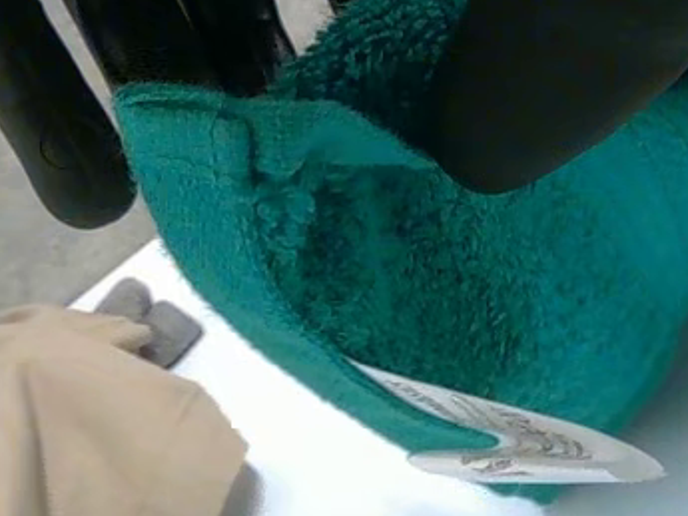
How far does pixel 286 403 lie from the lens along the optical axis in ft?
1.289

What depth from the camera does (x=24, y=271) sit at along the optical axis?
0.687 meters

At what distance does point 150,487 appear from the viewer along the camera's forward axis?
1.032 ft

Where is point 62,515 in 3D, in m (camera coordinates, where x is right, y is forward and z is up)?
(-0.108, 0.300, -0.099)

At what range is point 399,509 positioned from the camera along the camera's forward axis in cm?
30.3

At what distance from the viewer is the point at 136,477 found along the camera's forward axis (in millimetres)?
316

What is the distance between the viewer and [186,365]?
1.566 ft

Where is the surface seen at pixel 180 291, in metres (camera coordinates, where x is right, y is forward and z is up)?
(-0.123, 0.585, -0.025)

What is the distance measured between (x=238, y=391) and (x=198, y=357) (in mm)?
63

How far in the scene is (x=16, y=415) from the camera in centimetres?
32.1

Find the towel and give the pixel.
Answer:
[495,267]

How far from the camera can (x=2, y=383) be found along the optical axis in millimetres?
337
